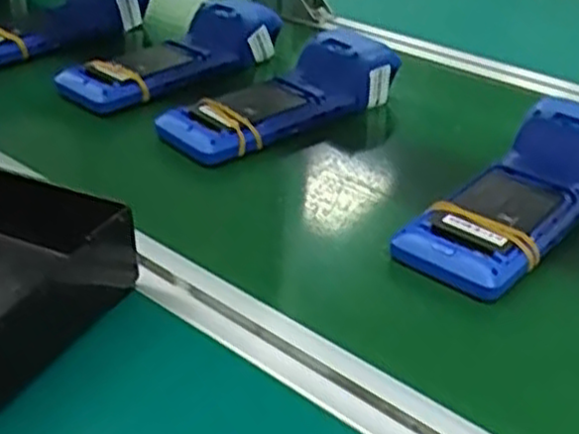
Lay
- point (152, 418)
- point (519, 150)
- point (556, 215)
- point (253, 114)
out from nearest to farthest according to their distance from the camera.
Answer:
1. point (152, 418)
2. point (556, 215)
3. point (519, 150)
4. point (253, 114)

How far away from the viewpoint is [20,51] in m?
0.83

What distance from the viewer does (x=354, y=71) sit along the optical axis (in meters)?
0.69

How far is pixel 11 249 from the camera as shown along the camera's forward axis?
493 millimetres

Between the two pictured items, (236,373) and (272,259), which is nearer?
(236,373)

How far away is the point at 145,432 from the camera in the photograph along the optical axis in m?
0.39

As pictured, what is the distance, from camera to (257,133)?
0.63 m

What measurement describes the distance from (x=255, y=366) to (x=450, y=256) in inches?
5.73

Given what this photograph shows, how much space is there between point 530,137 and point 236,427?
1.081ft

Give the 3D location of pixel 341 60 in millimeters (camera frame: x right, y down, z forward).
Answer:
(47, -142, 702)

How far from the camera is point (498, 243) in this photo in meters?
0.49

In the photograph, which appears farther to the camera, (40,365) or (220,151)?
(220,151)

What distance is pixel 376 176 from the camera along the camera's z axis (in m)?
0.62

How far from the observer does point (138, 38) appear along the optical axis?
923 mm

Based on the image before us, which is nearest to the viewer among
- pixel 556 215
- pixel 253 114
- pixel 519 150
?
pixel 556 215

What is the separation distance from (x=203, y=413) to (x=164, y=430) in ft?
0.07

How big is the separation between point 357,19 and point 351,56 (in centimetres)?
28.2

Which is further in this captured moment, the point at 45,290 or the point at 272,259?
the point at 272,259

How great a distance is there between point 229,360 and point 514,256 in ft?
0.63

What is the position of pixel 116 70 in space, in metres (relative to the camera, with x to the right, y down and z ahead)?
(-0.170, -0.144, 0.769)

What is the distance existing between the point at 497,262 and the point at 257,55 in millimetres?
416

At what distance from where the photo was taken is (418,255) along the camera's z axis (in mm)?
493

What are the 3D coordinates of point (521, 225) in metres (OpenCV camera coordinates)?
(0.153, 0.006, 0.506)
